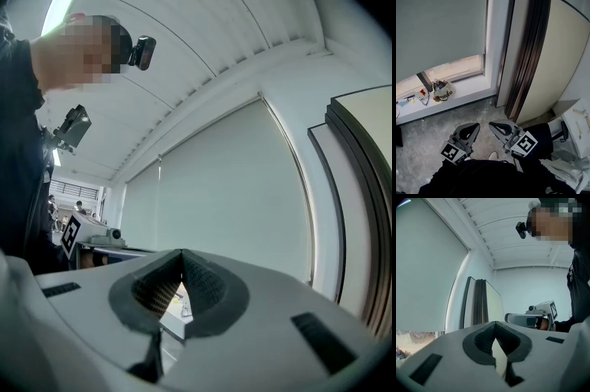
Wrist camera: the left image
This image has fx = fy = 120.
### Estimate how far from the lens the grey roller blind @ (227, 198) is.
About 1.0 m from the camera.

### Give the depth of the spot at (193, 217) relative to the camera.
Maybe 1.2 m.

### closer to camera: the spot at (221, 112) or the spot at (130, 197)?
The spot at (221, 112), it seems.

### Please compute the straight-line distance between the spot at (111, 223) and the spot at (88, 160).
I get 1.9 m.

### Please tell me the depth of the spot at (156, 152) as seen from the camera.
Estimated at 1.9 m.

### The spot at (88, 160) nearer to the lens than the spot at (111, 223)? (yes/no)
Yes

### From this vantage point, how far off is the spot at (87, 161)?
Approximately 2.1 m.

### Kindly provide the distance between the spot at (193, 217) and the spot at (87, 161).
Close to 3.0 m.

